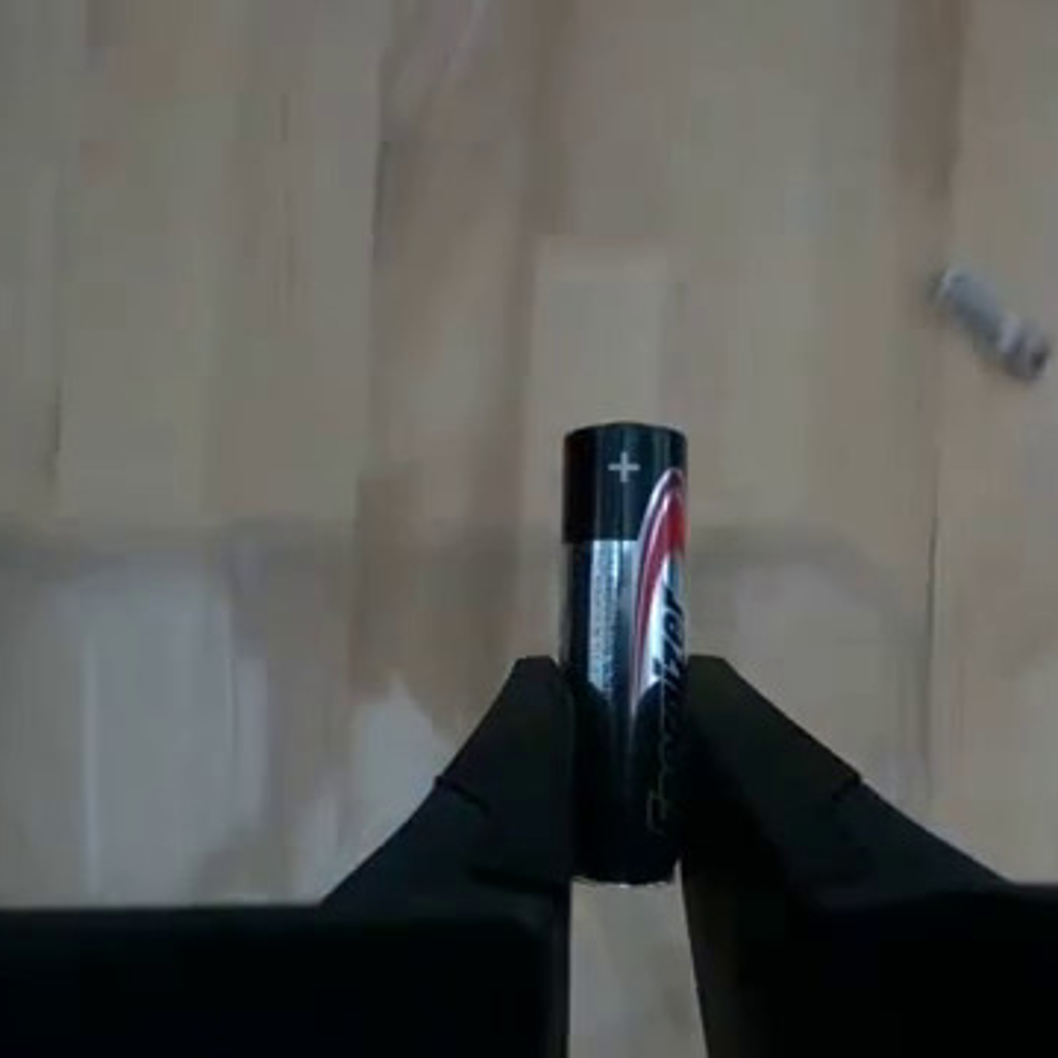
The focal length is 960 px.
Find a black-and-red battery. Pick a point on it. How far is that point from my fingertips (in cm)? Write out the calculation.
Where the fingertips would meet: at (607, 697), depth: about 10.9 cm
Black-and-red battery: at (621, 648), depth: about 9.4 cm
Ahead = object depth - fingertip depth = 9.4 - 10.9 = -1.5 cm
Right of the fingertips: about 0.0 cm
Down from the fingertips: about -0.7 cm
Straight-line distance = sqrt(ahead^2 + right^2 + down^2) = sqrt((-1.5)^2 + 0.0^2 + (-0.7)^2) = 1.7 cm
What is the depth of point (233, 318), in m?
0.296
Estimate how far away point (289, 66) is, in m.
0.299
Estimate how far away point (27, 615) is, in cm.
29.0
